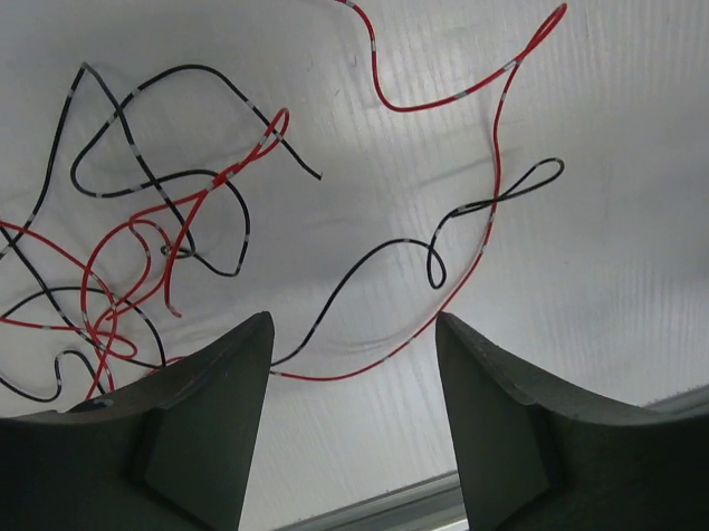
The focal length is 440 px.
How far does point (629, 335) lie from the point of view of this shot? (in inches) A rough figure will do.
The camera sees point (629, 335) at a depth of 9 inches.
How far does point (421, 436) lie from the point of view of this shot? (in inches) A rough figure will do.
The camera sees point (421, 436) at a depth of 9 inches.
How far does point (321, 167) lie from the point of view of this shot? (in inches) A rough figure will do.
The camera sees point (321, 167) at a depth of 7 inches.
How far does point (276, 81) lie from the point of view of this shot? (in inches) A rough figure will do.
The camera sees point (276, 81) at a depth of 6 inches.
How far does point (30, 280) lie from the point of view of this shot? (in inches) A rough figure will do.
The camera sees point (30, 280) at a depth of 7 inches.
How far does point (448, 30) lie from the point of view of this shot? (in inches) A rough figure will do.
The camera sees point (448, 30) at a depth of 6 inches.
